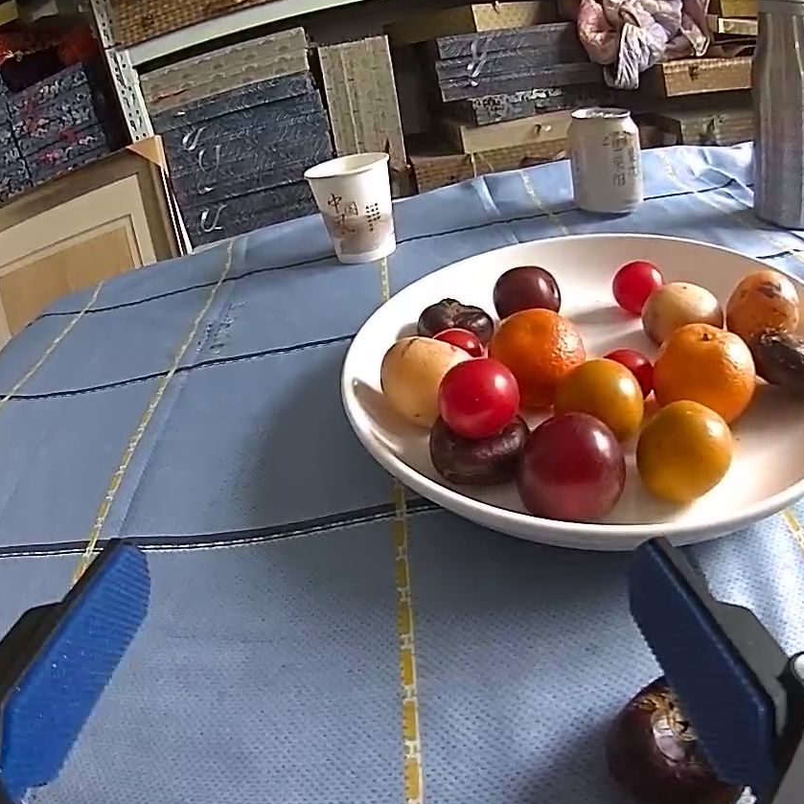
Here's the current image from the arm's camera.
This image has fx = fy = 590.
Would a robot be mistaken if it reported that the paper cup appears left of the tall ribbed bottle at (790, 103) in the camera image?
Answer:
No
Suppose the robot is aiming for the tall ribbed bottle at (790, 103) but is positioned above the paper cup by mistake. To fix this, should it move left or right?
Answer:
Right
